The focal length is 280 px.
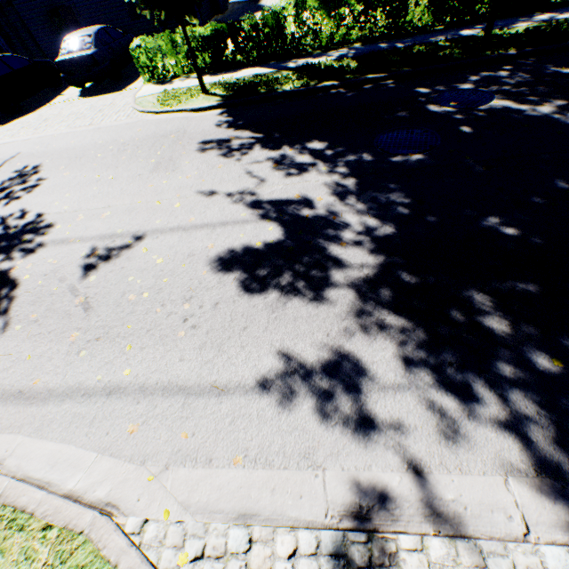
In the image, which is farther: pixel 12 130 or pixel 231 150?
pixel 12 130

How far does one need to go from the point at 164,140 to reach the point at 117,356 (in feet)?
20.1

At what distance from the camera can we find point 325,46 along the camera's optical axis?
32.5 feet

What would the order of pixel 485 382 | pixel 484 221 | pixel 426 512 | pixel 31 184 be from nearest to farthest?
pixel 426 512 → pixel 485 382 → pixel 484 221 → pixel 31 184

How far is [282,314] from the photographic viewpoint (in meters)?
3.37

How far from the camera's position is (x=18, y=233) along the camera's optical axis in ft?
18.1

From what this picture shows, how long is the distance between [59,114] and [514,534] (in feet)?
48.6

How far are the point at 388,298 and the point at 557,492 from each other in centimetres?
197

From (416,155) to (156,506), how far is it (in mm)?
5990

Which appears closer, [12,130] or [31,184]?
[31,184]

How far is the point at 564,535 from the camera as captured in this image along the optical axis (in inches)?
74.5

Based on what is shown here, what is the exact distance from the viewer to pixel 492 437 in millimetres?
2287

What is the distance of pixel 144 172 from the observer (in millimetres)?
6316

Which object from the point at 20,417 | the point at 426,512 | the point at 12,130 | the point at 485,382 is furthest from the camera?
the point at 12,130

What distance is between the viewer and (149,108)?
8844mm

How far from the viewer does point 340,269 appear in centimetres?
366

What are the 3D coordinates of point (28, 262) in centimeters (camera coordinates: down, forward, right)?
(-37, 488, -438)

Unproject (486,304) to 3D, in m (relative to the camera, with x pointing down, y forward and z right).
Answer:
(0.21, 3.03, 2.15)

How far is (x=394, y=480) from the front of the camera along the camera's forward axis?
7.28 feet

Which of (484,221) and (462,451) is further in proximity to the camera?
(484,221)

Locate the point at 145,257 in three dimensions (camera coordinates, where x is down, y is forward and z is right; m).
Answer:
(-0.43, 4.46, -2.18)

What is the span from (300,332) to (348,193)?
2649 mm

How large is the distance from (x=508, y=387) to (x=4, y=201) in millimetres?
9715
